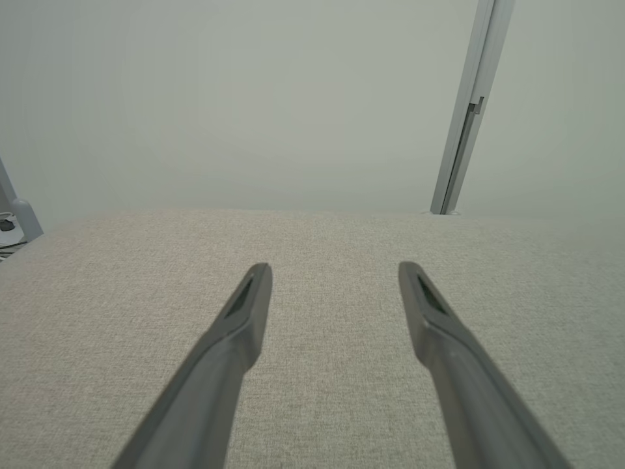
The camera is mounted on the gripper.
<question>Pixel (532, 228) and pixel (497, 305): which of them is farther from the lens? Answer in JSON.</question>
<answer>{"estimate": "pixel (532, 228)"}</answer>
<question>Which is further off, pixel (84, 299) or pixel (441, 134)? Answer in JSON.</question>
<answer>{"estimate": "pixel (441, 134)"}</answer>
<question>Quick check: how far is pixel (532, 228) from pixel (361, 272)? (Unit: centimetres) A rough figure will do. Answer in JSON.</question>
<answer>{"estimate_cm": 28}</answer>
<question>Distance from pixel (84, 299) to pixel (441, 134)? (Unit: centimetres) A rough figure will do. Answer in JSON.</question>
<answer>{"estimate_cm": 64}</answer>
